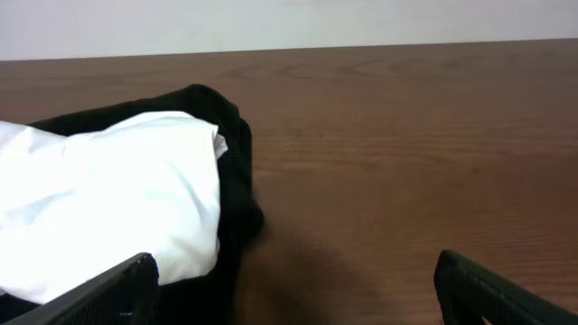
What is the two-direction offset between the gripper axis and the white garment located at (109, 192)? The gripper should go 10.7cm to the left and 2.0cm down.
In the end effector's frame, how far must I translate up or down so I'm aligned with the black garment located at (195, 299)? The gripper's vertical error to the black garment located at (195, 299), expressed in its own frame, is 9.6cm down.
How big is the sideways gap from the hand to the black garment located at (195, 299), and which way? Close to 6.3cm to the left.
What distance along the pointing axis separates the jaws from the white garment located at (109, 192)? Close to 7.7cm.
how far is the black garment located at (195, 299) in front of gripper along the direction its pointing Roughly 6.4cm.
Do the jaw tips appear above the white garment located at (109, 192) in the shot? No.
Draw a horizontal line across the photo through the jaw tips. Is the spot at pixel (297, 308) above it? No.
